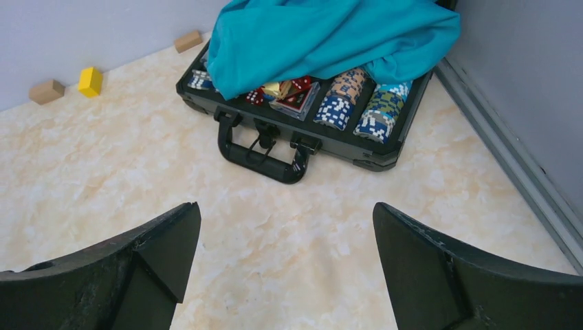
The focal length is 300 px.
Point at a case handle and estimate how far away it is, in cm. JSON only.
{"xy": [284, 172], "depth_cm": 38.1}
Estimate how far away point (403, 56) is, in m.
0.342
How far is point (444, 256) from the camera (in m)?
0.082
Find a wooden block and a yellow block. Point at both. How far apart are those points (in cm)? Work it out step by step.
Wooden block: at (47, 91), depth ≈ 55.2 cm
Yellow block: at (91, 77), depth ≈ 54.0 cm
Difference in the image plane ≈ 9.4 cm
Depth difference = 55.2 - 54.0 = 1.2 cm
Total distance = √(difference in the image plane² + depth difference²) = √(9.4² + 1.2²) = 9.5 cm
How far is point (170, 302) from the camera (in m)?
0.113
